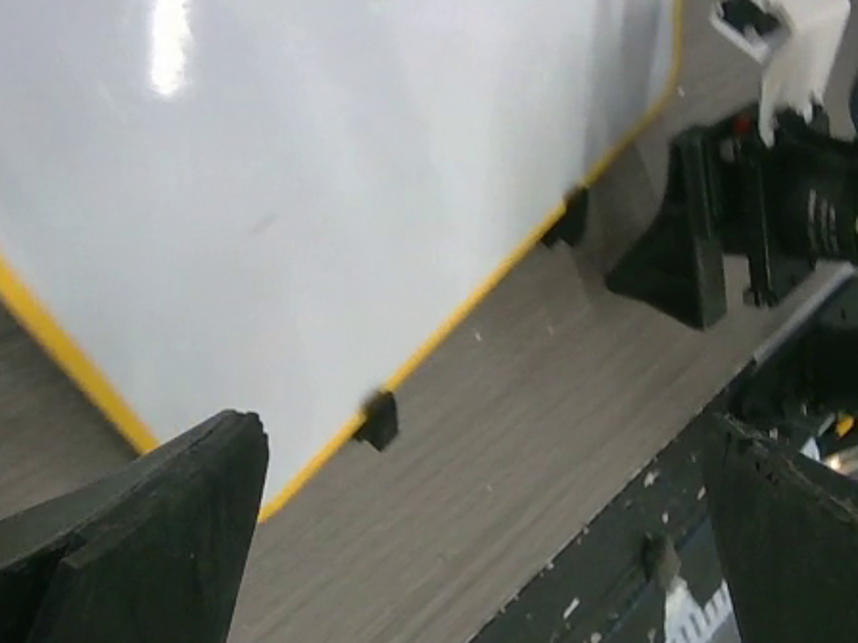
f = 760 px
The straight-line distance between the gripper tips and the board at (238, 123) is 11 cm.
